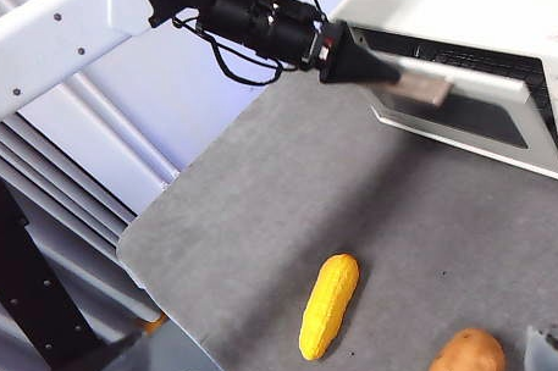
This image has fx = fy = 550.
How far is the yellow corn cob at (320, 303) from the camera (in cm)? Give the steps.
Actual size ≈ 4.6 cm
Edge pixels: (308, 299), (344, 313)
Size in pixels = √((344 − 308)² + (313 − 299)²) = 39 px
Distance = focal length × actual size / size in pixels = 550 × 4.6 / 39 = 64.9 cm
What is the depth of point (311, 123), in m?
0.90
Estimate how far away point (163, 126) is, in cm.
156.7
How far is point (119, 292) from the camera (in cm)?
171.0
